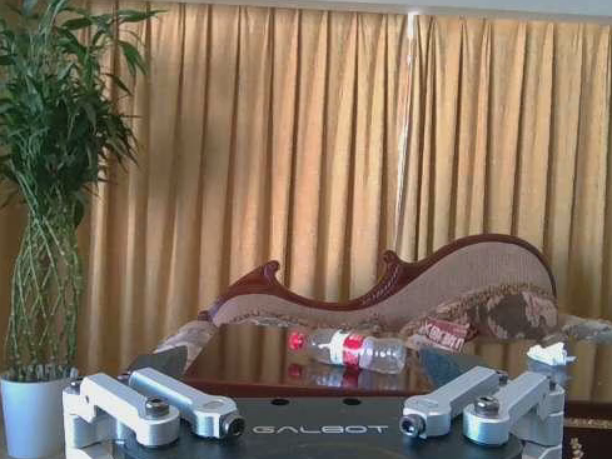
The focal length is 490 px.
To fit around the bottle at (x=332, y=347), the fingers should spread 0.06 meters.
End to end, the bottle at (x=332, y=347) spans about 0.22 meters.
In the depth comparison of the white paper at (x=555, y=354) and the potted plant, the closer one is the white paper.
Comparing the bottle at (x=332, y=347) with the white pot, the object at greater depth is the white pot.
